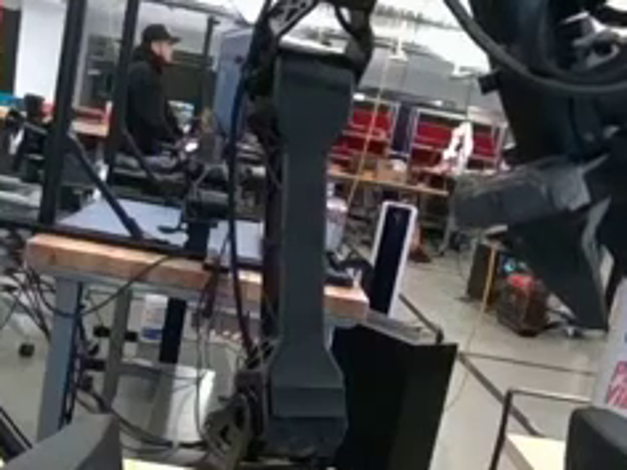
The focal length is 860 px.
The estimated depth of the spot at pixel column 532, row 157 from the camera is 44.8 cm.
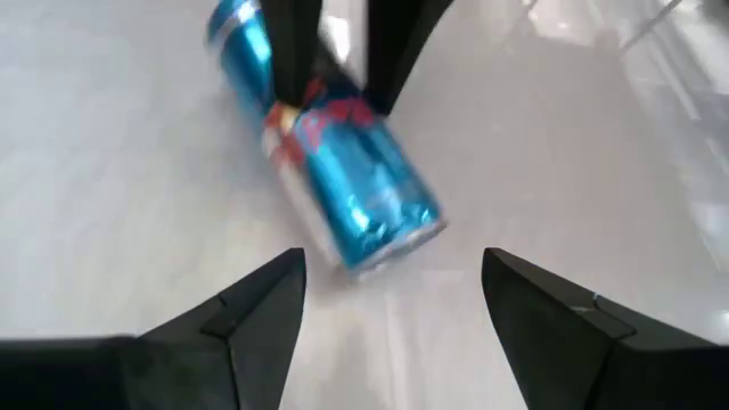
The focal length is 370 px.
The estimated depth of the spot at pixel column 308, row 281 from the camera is 15.8 cm.
